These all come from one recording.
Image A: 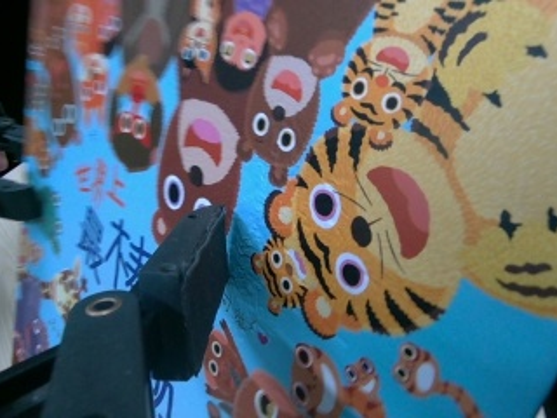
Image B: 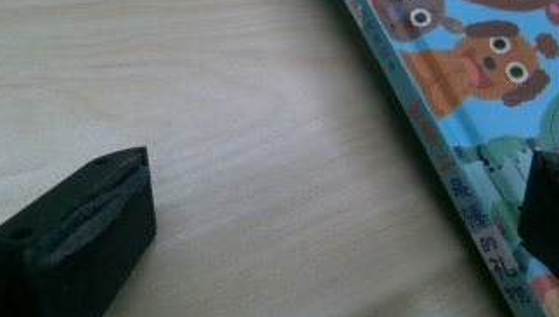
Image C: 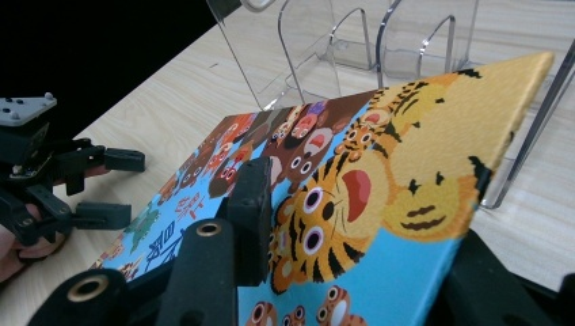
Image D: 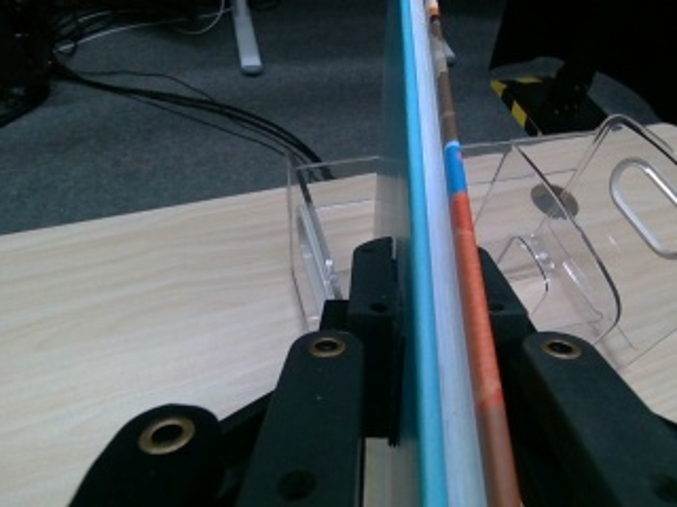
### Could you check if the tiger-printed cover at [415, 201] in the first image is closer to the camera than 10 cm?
Yep

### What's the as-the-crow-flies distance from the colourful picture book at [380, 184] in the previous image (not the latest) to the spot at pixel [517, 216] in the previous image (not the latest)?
17.3 cm

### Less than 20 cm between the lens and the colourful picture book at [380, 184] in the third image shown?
Yep

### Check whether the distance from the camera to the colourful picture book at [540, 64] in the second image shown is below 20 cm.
Yep

